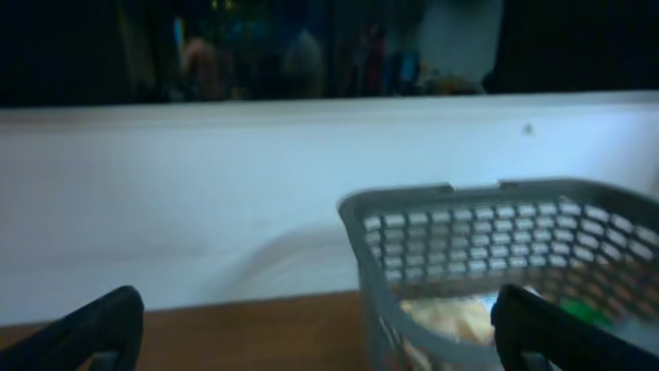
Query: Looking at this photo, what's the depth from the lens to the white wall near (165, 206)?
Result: 23.5 in.
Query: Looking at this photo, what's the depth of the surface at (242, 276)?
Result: 26.2 in.
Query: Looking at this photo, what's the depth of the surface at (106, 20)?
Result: 20.7 in.
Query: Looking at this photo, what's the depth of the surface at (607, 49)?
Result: 25.6 in.
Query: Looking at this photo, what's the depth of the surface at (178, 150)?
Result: 22.4 in.
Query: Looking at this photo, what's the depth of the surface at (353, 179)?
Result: 24.8 in.
